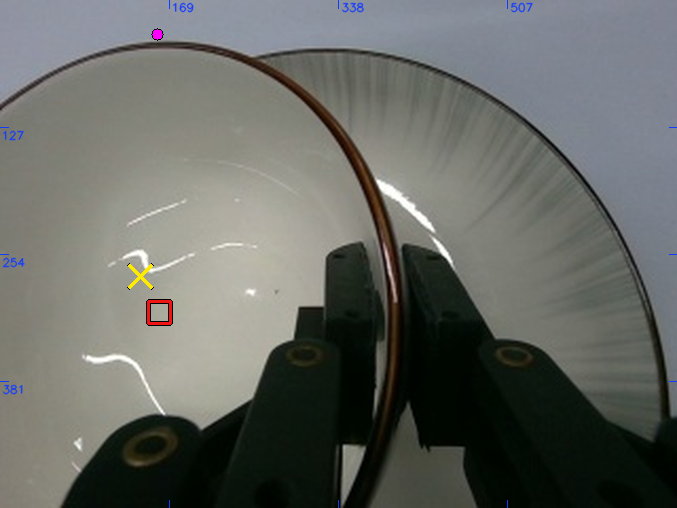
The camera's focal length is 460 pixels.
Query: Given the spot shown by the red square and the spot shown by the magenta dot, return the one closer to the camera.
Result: the spot shown by the red square
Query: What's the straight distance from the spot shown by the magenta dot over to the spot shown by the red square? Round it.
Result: 0.12 m
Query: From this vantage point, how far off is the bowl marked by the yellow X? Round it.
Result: 0.16 m
